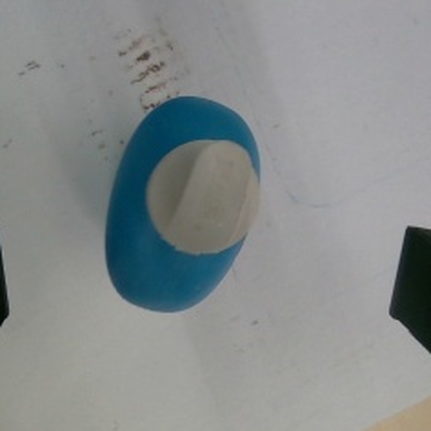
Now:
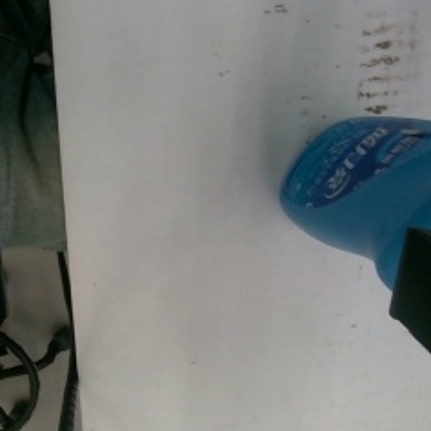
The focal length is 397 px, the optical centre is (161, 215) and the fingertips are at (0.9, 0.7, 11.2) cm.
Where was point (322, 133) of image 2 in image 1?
[125, 154]
